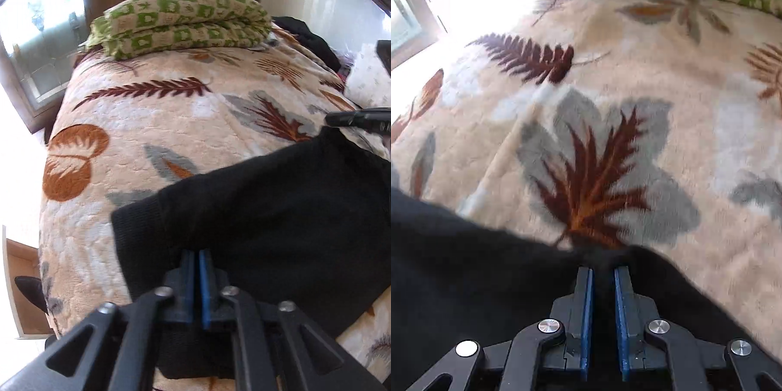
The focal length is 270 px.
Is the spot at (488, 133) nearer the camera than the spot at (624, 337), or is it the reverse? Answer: the spot at (624, 337)
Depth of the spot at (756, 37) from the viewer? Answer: 214 millimeters
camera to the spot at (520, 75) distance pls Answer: 237 millimeters
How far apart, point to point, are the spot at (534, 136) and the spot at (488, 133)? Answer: 44 millimeters
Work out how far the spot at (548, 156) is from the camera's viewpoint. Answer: 188 millimeters
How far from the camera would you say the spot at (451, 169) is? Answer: 201 millimeters
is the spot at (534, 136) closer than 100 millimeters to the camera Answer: no
